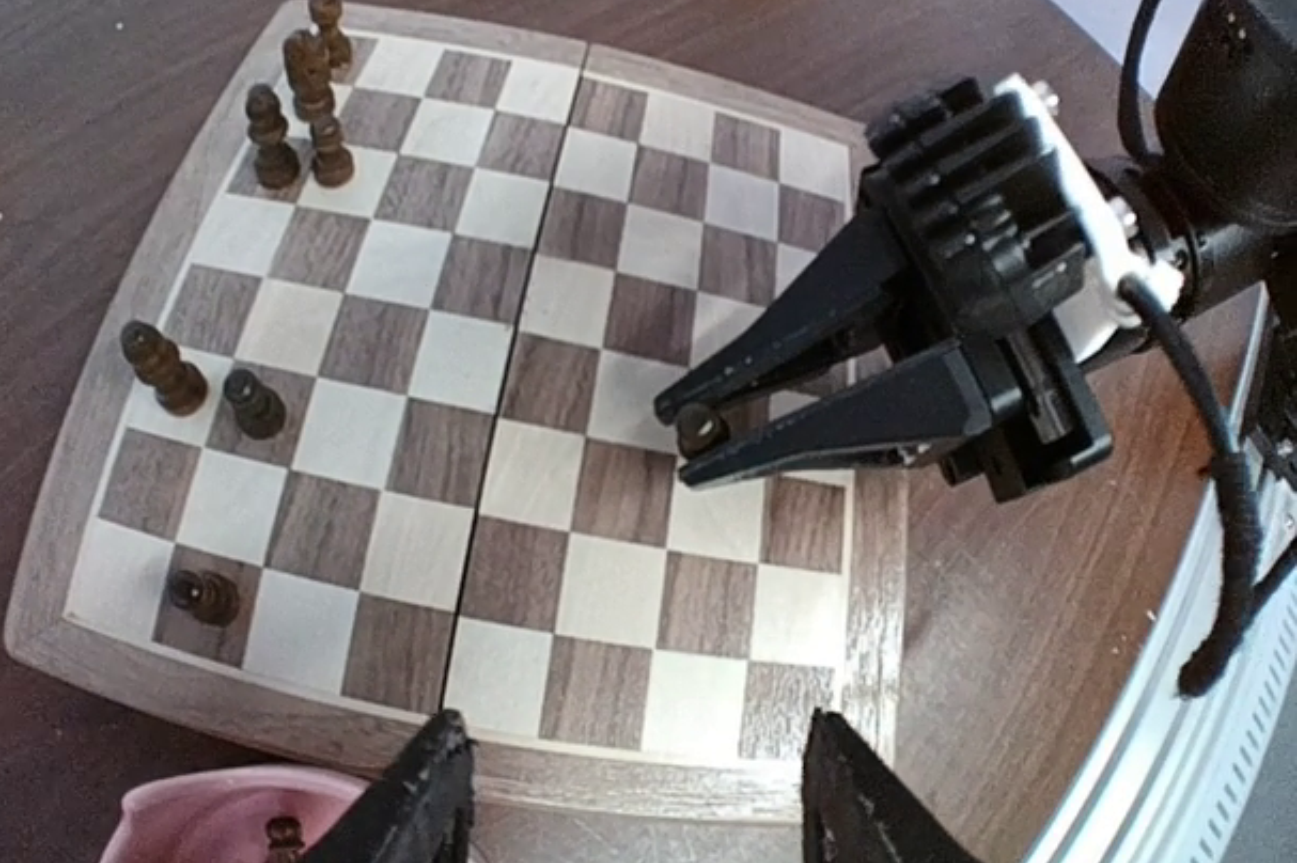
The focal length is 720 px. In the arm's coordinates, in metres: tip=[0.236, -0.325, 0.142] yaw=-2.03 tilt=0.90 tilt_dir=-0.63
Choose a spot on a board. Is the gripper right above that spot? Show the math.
Board: at (571, 304)
Where the gripper would land: (564, 726)
Error right in the picture ≈ -0.002 m
Error up in the picture ≈ 0.133 m
Picture right, in the arm's axes = (cos(yaw), sin(yaw)) = (cos(-2.03), sin(-2.03)) = (-0.443, -0.896)
Picture up, in the arm's axes = (-sin(yaw), cos(yaw)) = (0.896, -0.443)
Move = error right × picture right + error up × picture up = -0.002 × (-0.443, -0.896) + 0.133 × (0.896, -0.443) = (0.120, -0.057) m
Target = tip + move = (0.236, -0.325) + (0.120, -0.057) = (0.356, -0.382) m
Length of the move = √(0.120² + (-0.057)²) = 0.133 m
Lined up (within 0.02 m)? 0.133 ≥ 0.02, so no
